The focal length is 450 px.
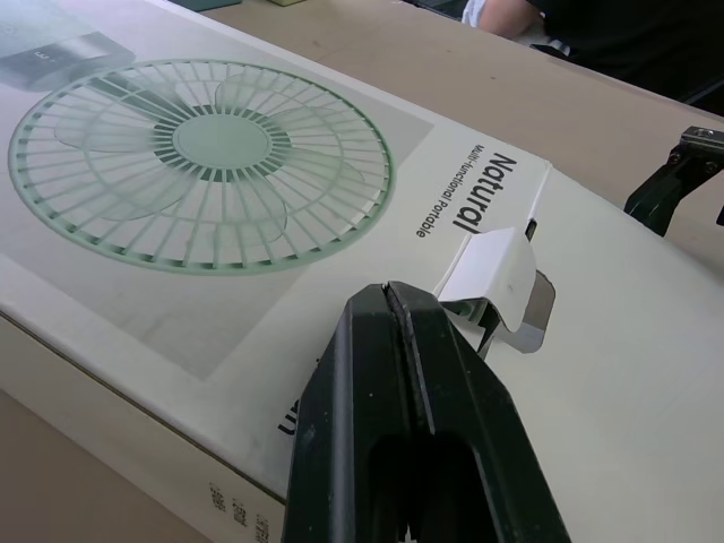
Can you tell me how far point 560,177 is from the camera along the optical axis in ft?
0.568

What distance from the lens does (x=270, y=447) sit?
8.1 centimetres

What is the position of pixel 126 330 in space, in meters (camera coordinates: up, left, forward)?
(-0.012, 0.048, 0.089)

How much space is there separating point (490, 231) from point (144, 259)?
9.1 centimetres

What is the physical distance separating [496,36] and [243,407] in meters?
0.562

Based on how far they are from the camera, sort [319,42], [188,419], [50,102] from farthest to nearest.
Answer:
[319,42] → [50,102] → [188,419]

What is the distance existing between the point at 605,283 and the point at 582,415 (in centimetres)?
5.2

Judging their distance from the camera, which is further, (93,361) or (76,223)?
(76,223)

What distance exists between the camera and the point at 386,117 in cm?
16.9

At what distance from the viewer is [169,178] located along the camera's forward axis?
12.3 centimetres

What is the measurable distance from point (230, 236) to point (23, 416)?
10.6 centimetres

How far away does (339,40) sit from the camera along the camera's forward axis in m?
0.417

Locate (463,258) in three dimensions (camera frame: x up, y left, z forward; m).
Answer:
(0.003, -0.028, 0.124)

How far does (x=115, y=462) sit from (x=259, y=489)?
71 mm

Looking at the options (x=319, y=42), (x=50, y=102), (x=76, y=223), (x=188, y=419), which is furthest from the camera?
(x=319, y=42)

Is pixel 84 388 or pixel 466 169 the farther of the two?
pixel 466 169

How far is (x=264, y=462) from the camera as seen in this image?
0.259ft

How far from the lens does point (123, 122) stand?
0.444ft

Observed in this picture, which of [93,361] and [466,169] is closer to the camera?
[93,361]

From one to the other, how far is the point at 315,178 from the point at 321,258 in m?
0.033

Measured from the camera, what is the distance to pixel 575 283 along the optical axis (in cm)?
13.8

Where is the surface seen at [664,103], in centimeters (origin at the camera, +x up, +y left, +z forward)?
(18.3, -33.1, 48.4)

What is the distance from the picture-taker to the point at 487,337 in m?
0.110
